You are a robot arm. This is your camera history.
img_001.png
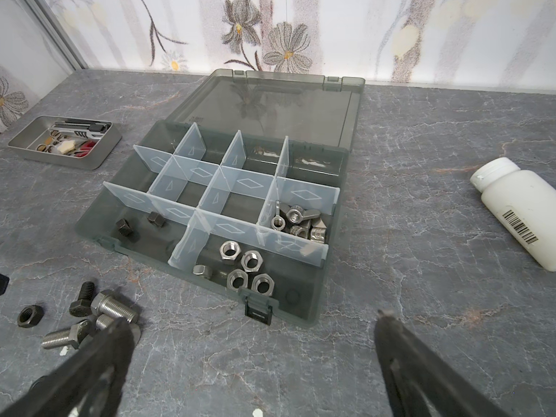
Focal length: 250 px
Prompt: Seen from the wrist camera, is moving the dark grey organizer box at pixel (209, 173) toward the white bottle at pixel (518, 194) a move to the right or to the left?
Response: right

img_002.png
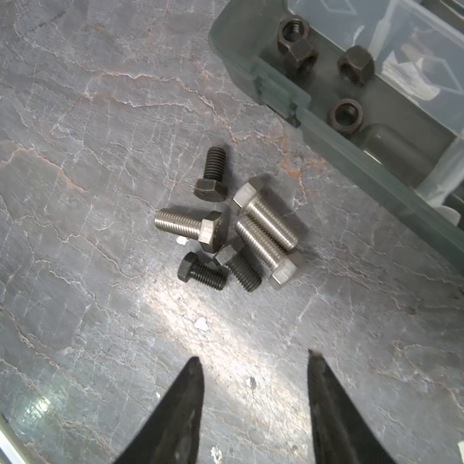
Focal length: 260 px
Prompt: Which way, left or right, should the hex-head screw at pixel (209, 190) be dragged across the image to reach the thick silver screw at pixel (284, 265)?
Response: right

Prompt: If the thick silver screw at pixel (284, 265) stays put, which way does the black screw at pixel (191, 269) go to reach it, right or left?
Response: right

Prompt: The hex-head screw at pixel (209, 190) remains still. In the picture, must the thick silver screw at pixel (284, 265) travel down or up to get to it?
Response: up

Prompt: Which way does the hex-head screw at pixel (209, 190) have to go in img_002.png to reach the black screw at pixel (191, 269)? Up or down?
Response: down

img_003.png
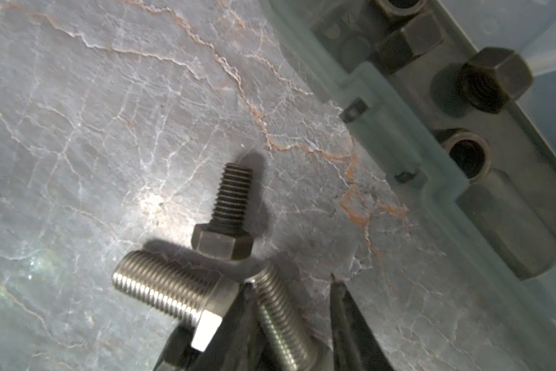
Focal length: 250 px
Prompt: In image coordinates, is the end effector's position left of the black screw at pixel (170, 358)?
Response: nope

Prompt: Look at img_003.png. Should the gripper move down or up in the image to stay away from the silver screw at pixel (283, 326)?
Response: up

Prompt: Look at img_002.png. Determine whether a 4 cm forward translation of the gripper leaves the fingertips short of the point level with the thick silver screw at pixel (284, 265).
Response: yep

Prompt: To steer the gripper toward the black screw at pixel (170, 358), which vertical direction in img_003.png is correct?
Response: down

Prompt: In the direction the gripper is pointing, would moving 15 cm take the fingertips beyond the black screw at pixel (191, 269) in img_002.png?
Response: yep

